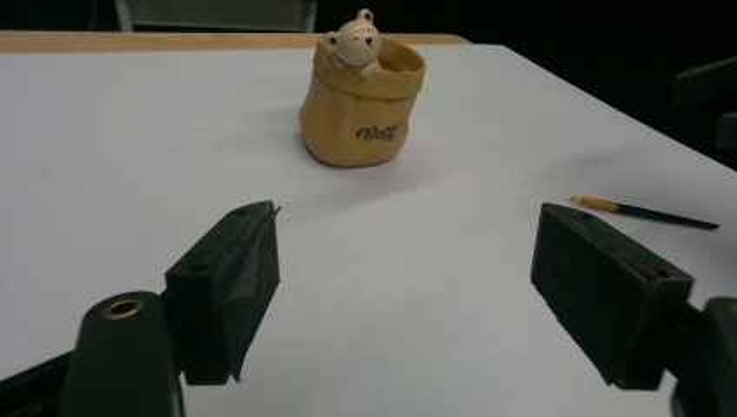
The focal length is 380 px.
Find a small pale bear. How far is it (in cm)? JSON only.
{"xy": [353, 42], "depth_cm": 21.9}
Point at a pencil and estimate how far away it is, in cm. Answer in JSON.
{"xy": [595, 204], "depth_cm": 32.4}
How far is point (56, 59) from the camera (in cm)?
31.1
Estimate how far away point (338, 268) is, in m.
0.215
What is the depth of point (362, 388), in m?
0.167
